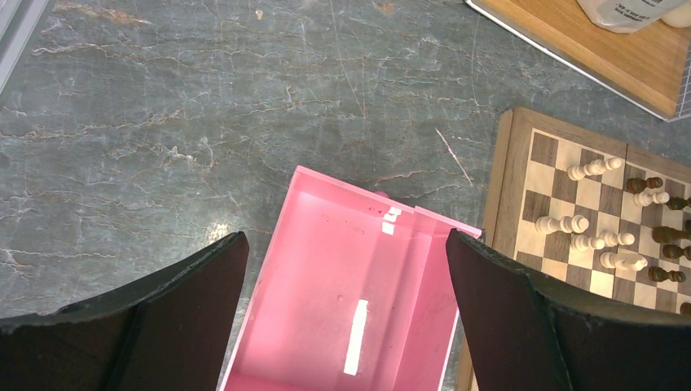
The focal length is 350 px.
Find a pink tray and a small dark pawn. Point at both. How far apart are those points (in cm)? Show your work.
Pink tray: pixel (349, 323), depth ≈ 30.6 cm
Small dark pawn: pixel (658, 274), depth ≈ 36.7 cm
Offset in the image plane ≈ 32.7 cm
Depth offset = 36.7 - 30.6 = 6.1 cm
Distance = √(offset in the image plane² + depth offset²) = √(32.7² + 6.1²) = 33.3 cm
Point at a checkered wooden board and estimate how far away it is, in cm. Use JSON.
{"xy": [591, 197], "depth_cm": 36.2}
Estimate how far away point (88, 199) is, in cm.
27.2
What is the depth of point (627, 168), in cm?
37.9
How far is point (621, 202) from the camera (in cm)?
37.1
